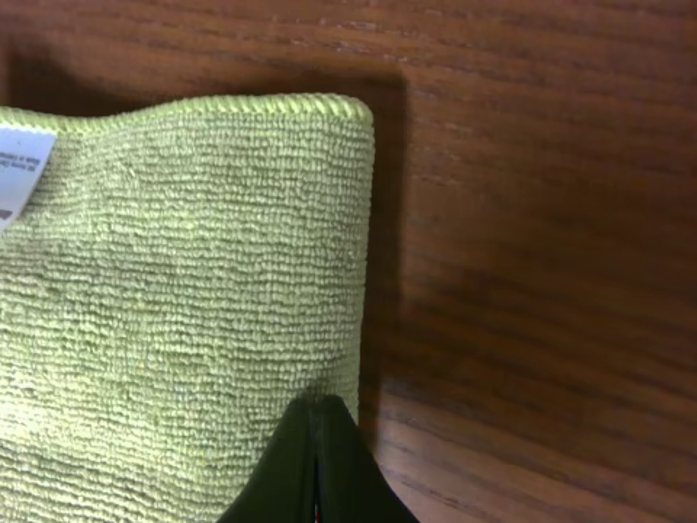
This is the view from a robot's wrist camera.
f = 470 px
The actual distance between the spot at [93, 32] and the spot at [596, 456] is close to 16.7 cm.
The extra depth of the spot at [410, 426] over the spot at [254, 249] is 2.2 cm.
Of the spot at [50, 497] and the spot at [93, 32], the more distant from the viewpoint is the spot at [93, 32].
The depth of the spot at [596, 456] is 10.8 cm.
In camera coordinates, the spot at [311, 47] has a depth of 11.5 cm.
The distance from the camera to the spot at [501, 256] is 10.9 cm.
